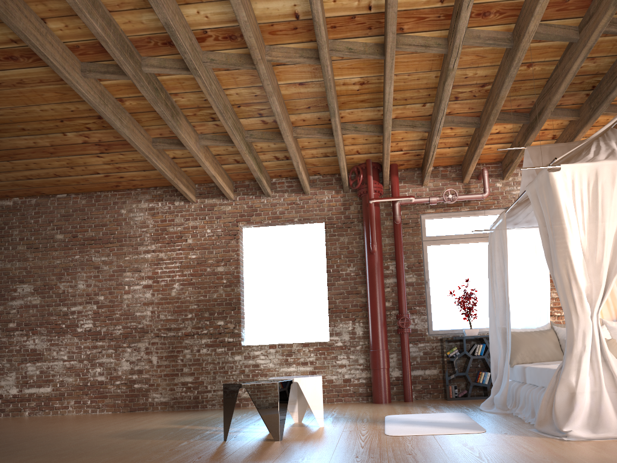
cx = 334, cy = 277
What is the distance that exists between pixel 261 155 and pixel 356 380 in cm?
341

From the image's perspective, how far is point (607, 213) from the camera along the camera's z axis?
4.11 meters

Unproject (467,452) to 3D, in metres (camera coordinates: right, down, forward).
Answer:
(0.90, 1.17, 3.57)

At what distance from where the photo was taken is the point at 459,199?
742cm

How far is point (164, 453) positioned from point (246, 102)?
3736 millimetres

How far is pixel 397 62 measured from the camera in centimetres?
525

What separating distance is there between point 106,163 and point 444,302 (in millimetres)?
5108

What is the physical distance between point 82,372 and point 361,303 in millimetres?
4271

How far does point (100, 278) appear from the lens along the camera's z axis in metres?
8.08

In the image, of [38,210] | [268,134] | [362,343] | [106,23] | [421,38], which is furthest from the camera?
[38,210]

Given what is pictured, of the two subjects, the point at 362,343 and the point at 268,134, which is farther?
the point at 362,343

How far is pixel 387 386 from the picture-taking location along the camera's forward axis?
7.25 meters

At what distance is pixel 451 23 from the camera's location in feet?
15.2

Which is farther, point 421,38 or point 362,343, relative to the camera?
point 362,343

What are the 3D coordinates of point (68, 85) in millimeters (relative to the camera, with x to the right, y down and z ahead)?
(-2708, -1943, 5393)

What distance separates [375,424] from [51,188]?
617 centimetres

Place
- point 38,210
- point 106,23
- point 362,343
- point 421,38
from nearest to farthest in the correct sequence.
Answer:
point 106,23 < point 421,38 < point 362,343 < point 38,210

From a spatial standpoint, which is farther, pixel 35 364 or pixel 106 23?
pixel 35 364

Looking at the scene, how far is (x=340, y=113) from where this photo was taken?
6188 millimetres

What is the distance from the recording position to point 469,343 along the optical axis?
751 cm

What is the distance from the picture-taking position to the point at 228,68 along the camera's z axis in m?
5.02

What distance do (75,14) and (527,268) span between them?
528 centimetres

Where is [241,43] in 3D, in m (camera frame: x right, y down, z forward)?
(-0.86, -2.13, 4.85)
